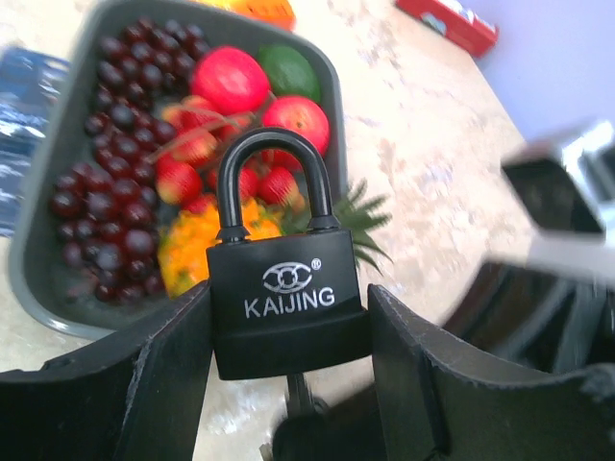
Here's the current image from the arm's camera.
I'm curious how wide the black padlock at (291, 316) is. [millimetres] 51mm
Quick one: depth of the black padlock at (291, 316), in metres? 0.129m
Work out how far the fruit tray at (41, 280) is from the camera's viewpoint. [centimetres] 27.2cm
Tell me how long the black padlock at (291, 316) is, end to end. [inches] 3.5in
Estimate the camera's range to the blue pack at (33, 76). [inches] 14.3in
